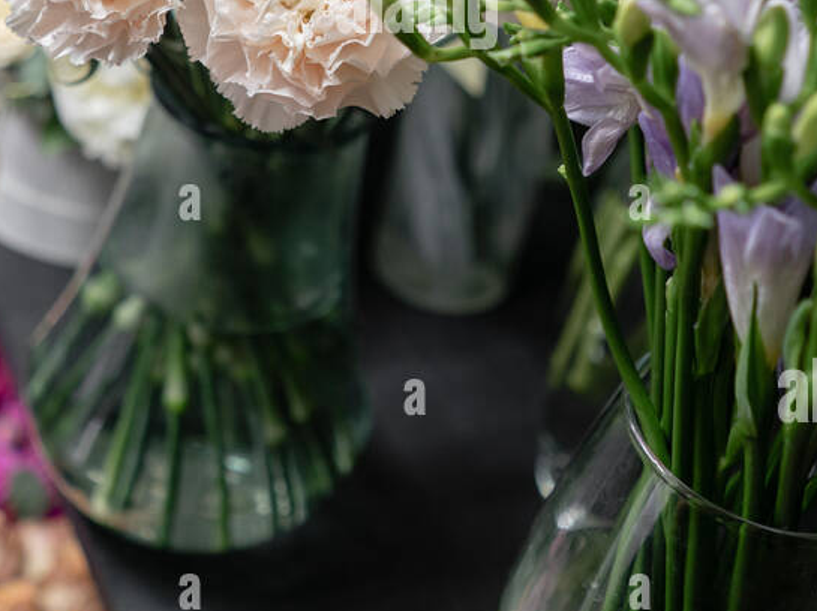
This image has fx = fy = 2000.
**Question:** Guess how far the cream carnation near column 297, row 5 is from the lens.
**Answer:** 616 millimeters

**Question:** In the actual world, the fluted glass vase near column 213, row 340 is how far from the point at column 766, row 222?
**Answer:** 339 millimeters

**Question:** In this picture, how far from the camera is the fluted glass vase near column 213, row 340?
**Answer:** 800 millimeters

